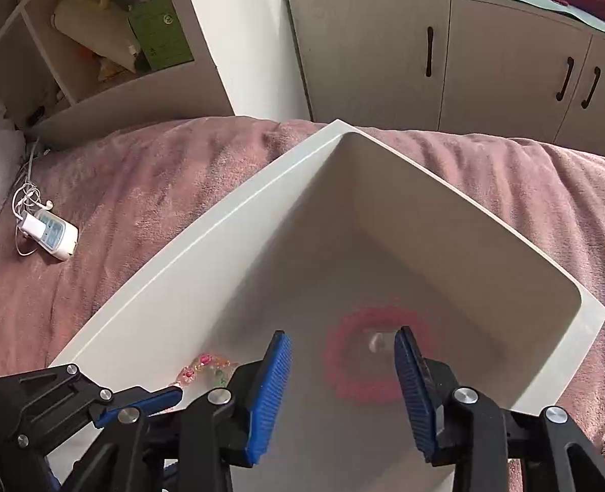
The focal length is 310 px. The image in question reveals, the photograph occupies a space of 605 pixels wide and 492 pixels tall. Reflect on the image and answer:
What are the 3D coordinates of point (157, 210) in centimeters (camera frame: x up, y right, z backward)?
(3.9, -15.9, -31.2)

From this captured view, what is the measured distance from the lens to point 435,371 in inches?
3.42

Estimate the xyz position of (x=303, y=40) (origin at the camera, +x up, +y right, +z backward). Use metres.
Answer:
(0.490, -0.015, -0.631)

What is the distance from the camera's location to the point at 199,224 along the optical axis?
6.55 inches

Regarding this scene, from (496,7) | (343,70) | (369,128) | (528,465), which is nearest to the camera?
(528,465)

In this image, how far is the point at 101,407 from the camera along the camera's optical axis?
0.343 feet

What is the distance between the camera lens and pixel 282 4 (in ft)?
1.77

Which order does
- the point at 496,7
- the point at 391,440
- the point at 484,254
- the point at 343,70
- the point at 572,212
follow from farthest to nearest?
the point at 343,70 → the point at 496,7 → the point at 572,212 → the point at 391,440 → the point at 484,254

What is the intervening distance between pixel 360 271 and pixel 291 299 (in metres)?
0.06

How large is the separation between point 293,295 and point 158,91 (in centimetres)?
42.6

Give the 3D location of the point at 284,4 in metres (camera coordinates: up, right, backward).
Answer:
(0.542, -0.061, -0.549)

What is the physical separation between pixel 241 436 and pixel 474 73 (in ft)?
2.61

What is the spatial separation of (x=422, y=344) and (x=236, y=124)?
0.33 meters

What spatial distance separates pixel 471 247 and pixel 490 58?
661mm

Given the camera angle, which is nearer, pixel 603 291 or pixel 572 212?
pixel 603 291

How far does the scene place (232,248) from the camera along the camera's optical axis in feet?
0.59

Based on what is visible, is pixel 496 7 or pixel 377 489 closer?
pixel 377 489

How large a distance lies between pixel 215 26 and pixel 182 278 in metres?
0.39

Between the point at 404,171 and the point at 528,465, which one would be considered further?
the point at 404,171

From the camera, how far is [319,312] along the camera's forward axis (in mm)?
225

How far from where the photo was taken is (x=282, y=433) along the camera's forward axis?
0.19 m

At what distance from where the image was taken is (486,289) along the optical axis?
152 millimetres

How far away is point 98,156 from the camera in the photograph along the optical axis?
1.362 ft
